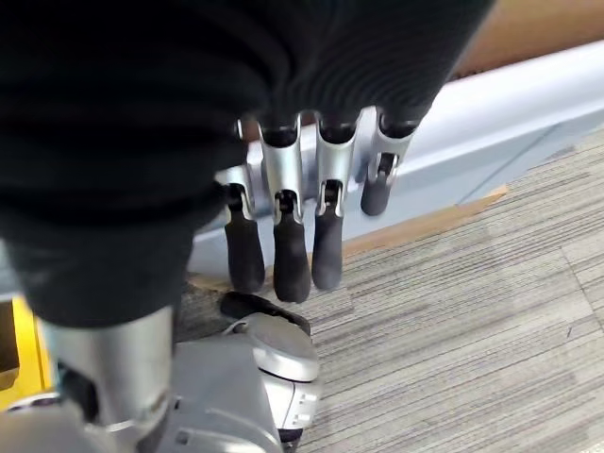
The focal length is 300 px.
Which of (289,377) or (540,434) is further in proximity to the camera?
(540,434)

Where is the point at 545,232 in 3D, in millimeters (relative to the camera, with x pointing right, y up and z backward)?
(532, 18, -613)

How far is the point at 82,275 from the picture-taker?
0.182 feet

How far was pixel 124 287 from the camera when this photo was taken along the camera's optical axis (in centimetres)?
6.1

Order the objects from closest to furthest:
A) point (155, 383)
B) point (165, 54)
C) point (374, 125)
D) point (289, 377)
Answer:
point (165, 54) < point (155, 383) < point (374, 125) < point (289, 377)

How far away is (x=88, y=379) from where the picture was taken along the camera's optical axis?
69 mm

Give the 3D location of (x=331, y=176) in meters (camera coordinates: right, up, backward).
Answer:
(0.020, 0.030, -0.135)

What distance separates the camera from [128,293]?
0.062m

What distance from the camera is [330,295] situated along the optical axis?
0.606m

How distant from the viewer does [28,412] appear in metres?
0.143

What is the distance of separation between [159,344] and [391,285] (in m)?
0.584

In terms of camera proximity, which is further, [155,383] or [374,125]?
[374,125]

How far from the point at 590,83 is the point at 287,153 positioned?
143mm

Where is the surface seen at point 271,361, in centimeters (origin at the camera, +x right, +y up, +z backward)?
(-1.5, -11.1, -27.4)

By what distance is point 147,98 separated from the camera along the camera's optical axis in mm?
47

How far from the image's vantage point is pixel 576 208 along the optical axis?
2.031ft

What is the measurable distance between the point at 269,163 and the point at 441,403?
0.631 meters

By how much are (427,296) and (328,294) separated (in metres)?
0.197

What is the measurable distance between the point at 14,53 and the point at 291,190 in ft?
0.312

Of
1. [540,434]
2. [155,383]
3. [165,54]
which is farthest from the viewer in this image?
[540,434]

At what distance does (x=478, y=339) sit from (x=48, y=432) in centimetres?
65.9

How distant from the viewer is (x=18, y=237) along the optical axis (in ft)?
0.165
